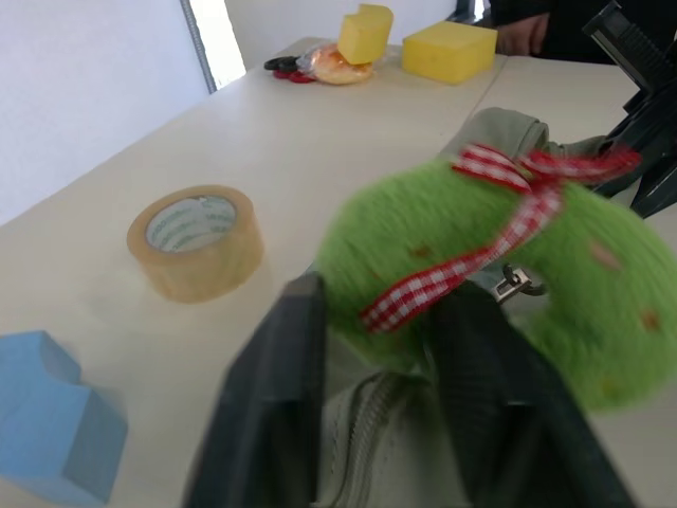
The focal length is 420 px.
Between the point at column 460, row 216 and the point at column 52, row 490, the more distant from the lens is the point at column 52, row 490.
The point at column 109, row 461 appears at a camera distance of 0.242 m.
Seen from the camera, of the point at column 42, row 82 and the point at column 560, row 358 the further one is the point at column 42, row 82.
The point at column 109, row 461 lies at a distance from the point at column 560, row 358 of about 0.259 m.
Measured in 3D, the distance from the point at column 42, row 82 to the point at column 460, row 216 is 0.760 m.
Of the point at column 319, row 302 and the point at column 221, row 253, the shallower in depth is the point at column 319, row 302.
